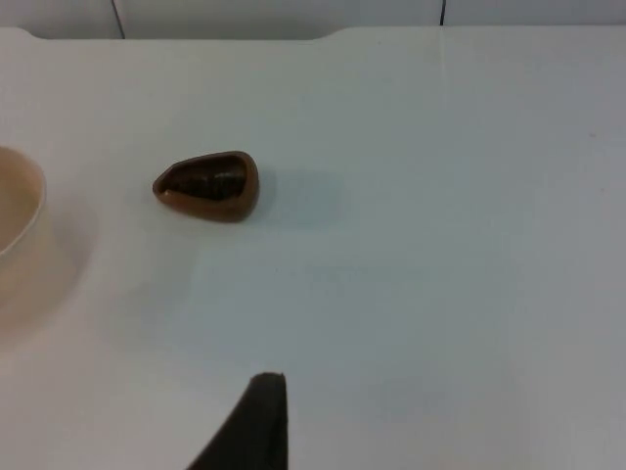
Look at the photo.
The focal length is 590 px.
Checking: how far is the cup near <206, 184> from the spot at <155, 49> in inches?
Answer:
Approx. 10.7 inches.
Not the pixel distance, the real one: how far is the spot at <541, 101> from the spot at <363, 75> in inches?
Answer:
Approx. 7.5 inches.
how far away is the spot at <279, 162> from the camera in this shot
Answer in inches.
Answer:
Approx. 22.8 inches.
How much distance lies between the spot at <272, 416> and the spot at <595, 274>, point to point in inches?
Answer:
Approx. 17.4 inches.
